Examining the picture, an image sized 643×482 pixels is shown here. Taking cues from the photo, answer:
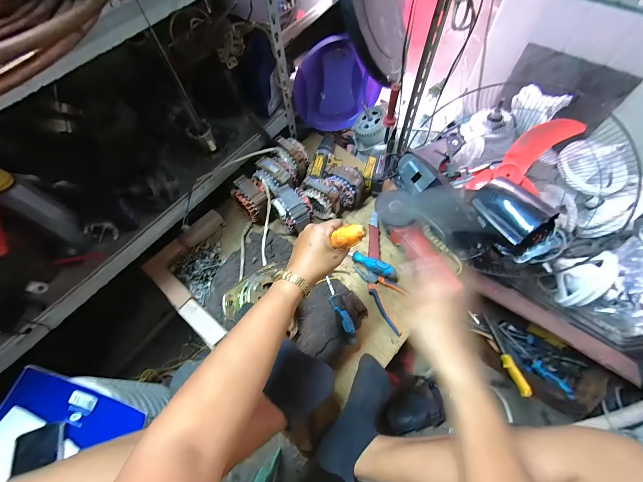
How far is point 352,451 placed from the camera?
47.5 centimetres

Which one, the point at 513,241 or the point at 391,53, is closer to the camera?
the point at 513,241

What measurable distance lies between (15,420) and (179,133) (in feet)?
2.265

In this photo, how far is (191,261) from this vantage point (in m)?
0.698

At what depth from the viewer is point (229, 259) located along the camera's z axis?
71.4cm

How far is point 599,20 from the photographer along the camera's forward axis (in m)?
0.764

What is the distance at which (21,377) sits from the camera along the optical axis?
58.1 centimetres

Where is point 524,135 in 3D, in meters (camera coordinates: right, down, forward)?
(0.505, -0.262, 0.702)

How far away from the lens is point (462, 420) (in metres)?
0.261

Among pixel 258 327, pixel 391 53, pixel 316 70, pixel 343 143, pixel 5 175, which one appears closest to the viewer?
pixel 258 327

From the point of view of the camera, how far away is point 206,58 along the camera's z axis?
0.720 m

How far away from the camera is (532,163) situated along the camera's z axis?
68.9 cm

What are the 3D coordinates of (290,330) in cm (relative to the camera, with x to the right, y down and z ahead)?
(-6.5, 19.0, 59.7)

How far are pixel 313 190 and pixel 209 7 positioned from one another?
2.217ft

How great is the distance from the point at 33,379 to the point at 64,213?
1.136ft

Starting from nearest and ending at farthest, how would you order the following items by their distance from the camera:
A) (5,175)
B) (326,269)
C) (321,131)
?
(326,269) < (5,175) < (321,131)

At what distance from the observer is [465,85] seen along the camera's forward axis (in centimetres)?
90.6

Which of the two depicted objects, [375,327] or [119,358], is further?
[119,358]

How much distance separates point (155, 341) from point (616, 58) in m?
1.615

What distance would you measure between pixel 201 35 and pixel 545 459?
3.296 feet

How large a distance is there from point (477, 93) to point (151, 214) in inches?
41.04

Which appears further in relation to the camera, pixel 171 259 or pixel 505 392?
pixel 505 392

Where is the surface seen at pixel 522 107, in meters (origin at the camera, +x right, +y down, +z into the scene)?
(0.525, -0.350, 0.739)
